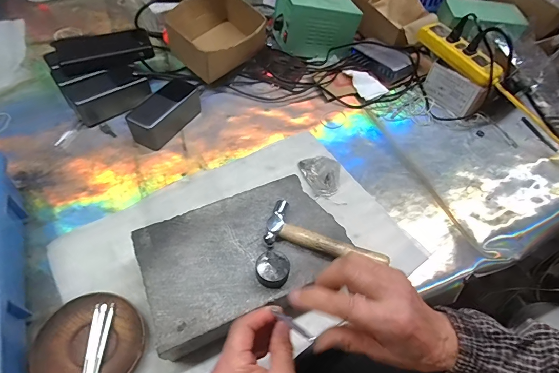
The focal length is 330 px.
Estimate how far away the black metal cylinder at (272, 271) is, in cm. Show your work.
Edge pixels: (271, 249), (271, 288)
Actual size ≈ 4.5 cm
Size in pixels = 288 - 249 = 39 px
Depth = focal length × actual size / size in pixels = 330 × 4.5 / 39 = 38.1 cm
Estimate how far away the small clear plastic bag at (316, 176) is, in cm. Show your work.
Edge pixels: (297, 166), (340, 166)
Actual size ≈ 7.0 cm
Size in pixels = 340 - 297 = 43 px
Depth = focal length × actual size / size in pixels = 330 × 7.0 / 43 = 53.7 cm
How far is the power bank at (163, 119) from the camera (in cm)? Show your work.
Edge pixels: (133, 139), (198, 88)
Actual size ≈ 14.0 cm
Size in pixels = √((198 - 133)² + (139 - 88)²) = 83 px
Depth = focal length × actual size / size in pixels = 330 × 14.0 / 83 = 55.7 cm
